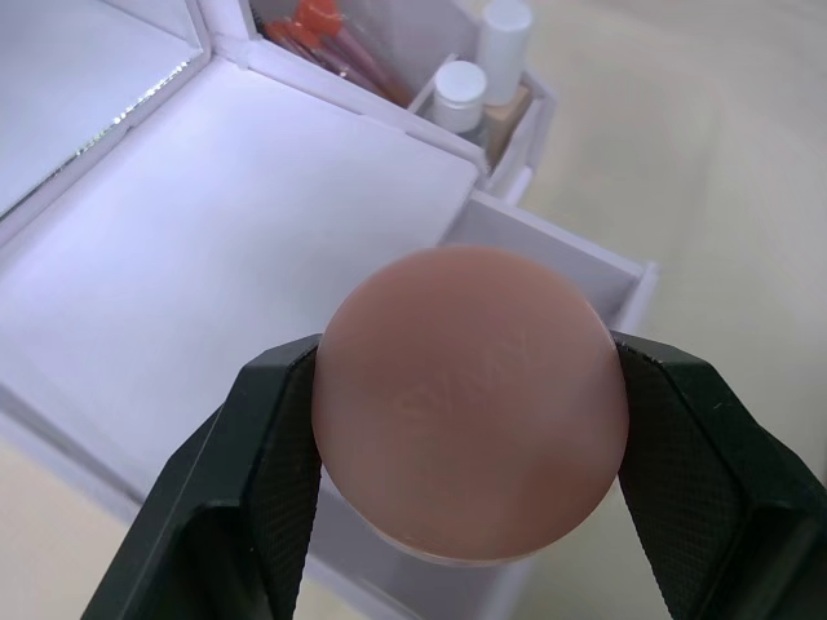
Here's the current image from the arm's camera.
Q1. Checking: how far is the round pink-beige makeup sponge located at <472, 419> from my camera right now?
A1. Roughly 79 mm from the viewpoint.

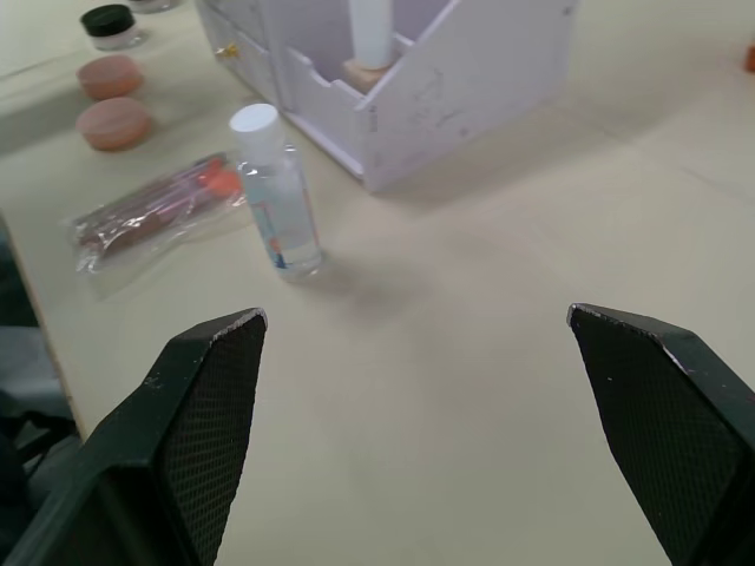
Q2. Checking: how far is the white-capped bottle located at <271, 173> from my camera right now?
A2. Roughly 232 mm from the viewpoint.

